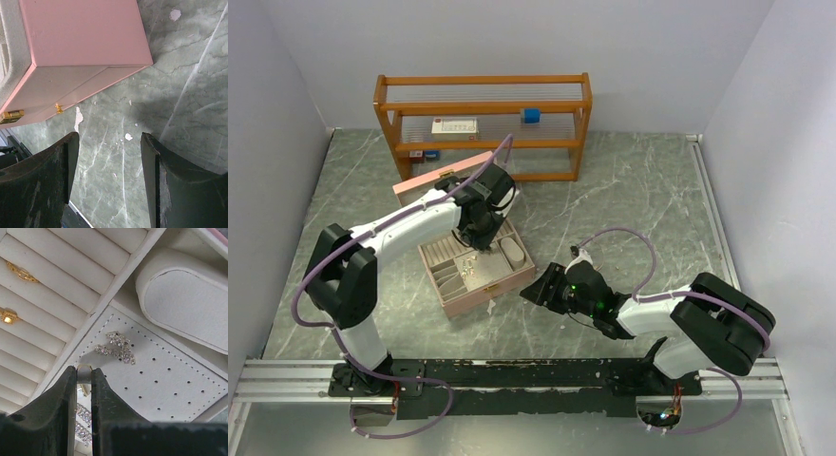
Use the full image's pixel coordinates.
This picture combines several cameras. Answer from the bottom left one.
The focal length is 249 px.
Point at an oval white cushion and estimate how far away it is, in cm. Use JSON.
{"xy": [204, 311], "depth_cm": 12.3}
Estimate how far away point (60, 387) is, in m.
0.105
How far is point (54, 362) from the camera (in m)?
0.162
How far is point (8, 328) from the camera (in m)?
0.153
